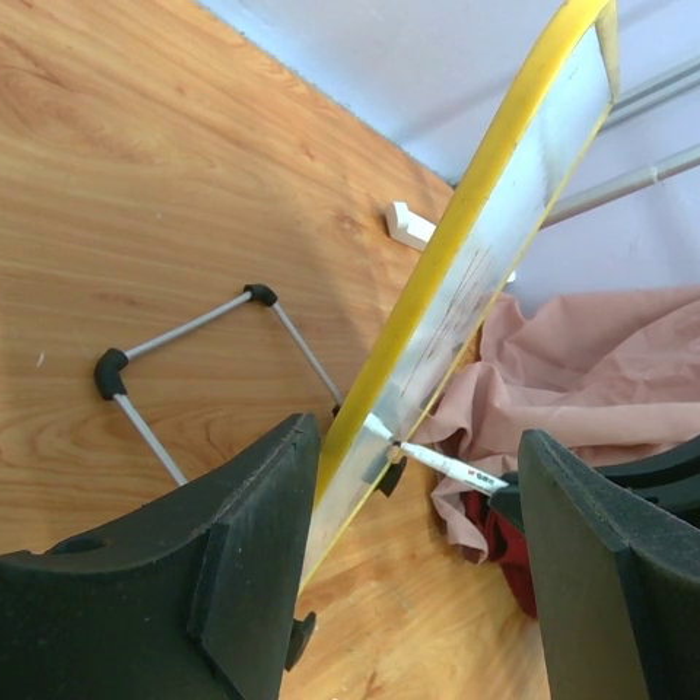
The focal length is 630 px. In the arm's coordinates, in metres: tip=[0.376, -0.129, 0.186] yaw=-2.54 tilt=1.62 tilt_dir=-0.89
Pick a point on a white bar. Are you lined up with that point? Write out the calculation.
White bar: at (123, 400)
Going straight down, the gripper lands at: (2, 599)
Gap right in the picture ~ 0.005 m
Gap up in the picture ~ 0.095 m
Picture right, in the arm's axes = (cos(yaw), sin(yaw)) = (cos(-2.54), sin(-2.54)) = (-0.824, -0.566)
Picture up, in the arm's axes = (-sin(yaw), cos(yaw)) = (0.566, -0.824)
Move = gap right * picture right + gap up * picture up = 0.005 * (-0.824, -0.566) + 0.095 * (0.566, -0.824) = (0.050, -0.081) m
New position = tip + move = (0.376, -0.129) + (0.050, -0.081) = (0.426, -0.210) m
Distance to move = sqrt(0.050**2 + (-0.081)**2) = 0.095 m
Lined up (within 0.02 m)? 0.095 >= 0.02, so no
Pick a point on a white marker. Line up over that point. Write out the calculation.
White marker: at (441, 463)
Going straight down, the gripper lands at: (2, 599)
Gap right in the picture ~ 0.139 m
Gap up in the picture ~ 0.109 m
Picture right, in the arm's axes = (cos(yaw), sin(yaw)) = (cos(-2.54), sin(-2.54)) = (-0.824, -0.566)
Picture up, in the arm's axes = (-sin(yaw), cos(yaw)) = (0.566, -0.824)
Move = gap right * picture right + gap up * picture up = 0.139 * (-0.824, -0.566) + 0.109 * (0.566, -0.824) = (-0.053, -0.168) m
New position = tip + move = (0.376, -0.129) + (-0.053, -0.168) = (0.323, -0.297) m
Distance to move = sqrt((-0.053)**2 + (-0.168)**2) = 0.176 m
Lined up before moving (within 0.02 m)? 0.176 >= 0.02, so no
